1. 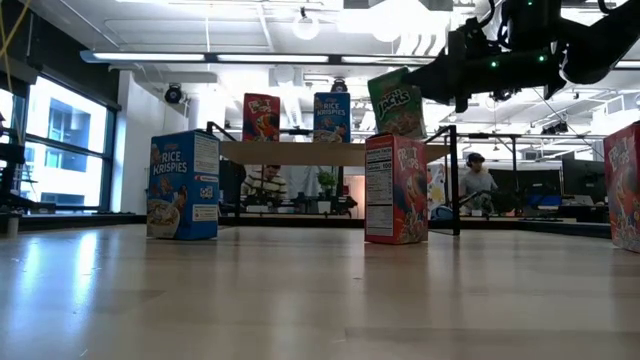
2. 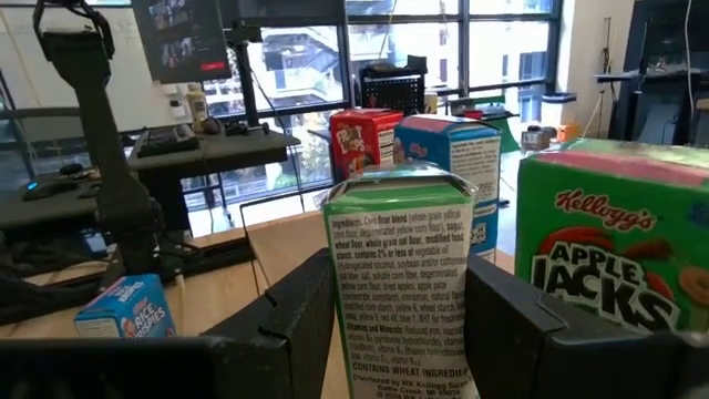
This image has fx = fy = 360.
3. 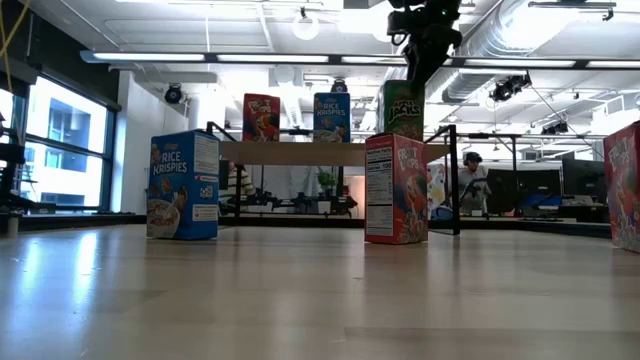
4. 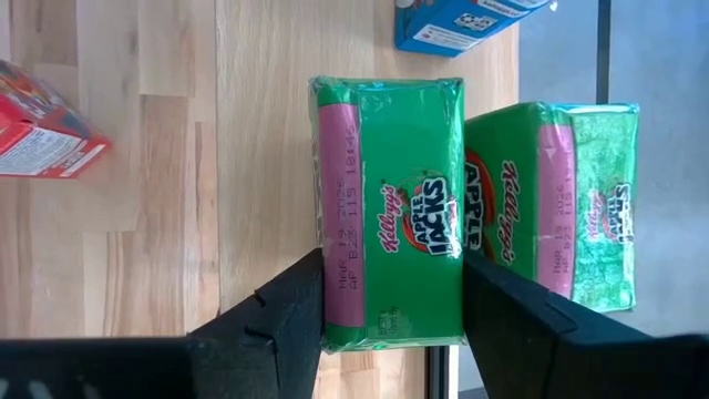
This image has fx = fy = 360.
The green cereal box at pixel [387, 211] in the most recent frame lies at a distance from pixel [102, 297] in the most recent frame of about 0.32 metres.
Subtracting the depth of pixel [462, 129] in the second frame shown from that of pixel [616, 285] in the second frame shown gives -0.09 metres.
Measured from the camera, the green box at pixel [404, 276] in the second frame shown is 0.09 metres away.
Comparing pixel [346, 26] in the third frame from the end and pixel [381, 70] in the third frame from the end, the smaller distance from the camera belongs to pixel [381, 70] in the third frame from the end.
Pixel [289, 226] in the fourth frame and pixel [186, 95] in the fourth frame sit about 0.19 metres from each other.
